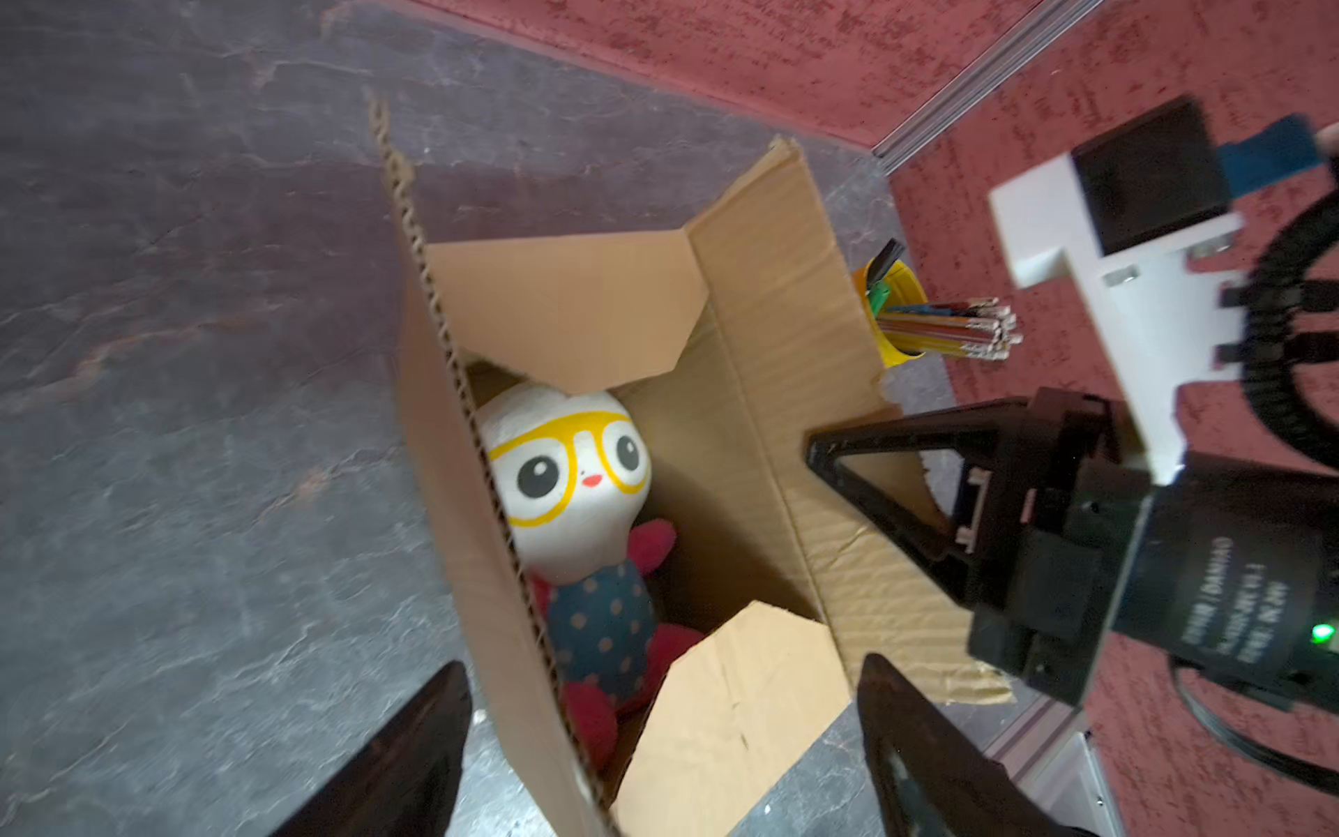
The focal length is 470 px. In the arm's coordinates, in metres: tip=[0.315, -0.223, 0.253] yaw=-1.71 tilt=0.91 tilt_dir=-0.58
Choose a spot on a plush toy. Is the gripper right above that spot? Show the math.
Plush toy: pixel (569, 460)
Where the gripper would land: (472, 623)
Error right in the image ≈ 0.027 m
Error up in the image ≈ 0.080 m
Image right, in the arm's axes = (cos(yaw), sin(yaw)) = (cos(-1.71), sin(-1.71)) = (-0.139, -0.990)
Image up, in the arm's axes = (-sin(yaw), cos(yaw)) = (0.990, -0.139)
Move = error right · image right + error up · image up = 0.027 · (-0.139, -0.990) + 0.080 · (0.990, -0.139) = (0.075, -0.038) m
Target = tip + move = (0.315, -0.223) + (0.075, -0.038) = (0.390, -0.261) m
Distance to move = √(0.075² + (-0.038)²) = 0.084 m
Lined up (within 0.02 m)? 0.084 ≥ 0.02, so no
